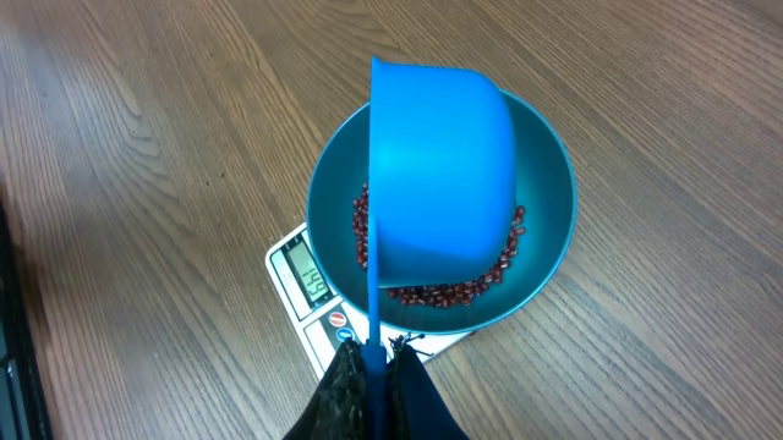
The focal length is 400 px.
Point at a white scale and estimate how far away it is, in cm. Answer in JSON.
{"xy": [327, 322], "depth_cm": 32.7}
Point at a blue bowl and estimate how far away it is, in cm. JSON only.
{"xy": [545, 171], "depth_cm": 25.9}
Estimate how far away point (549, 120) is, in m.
0.353
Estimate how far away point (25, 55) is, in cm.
56.3
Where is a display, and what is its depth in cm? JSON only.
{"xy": [308, 274], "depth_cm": 34.4}
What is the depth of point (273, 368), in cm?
34.3
